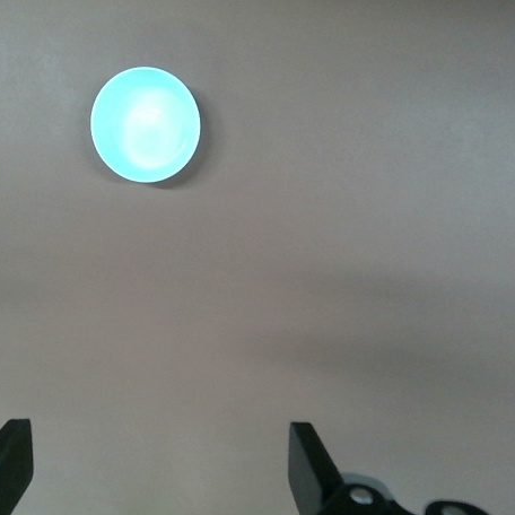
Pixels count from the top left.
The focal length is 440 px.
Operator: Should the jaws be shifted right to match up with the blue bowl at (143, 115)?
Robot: Nope
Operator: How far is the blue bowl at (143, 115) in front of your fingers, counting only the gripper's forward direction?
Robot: 0.367 m
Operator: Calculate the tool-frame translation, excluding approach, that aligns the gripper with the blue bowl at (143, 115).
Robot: Left by 0.043 m, up by 0.200 m
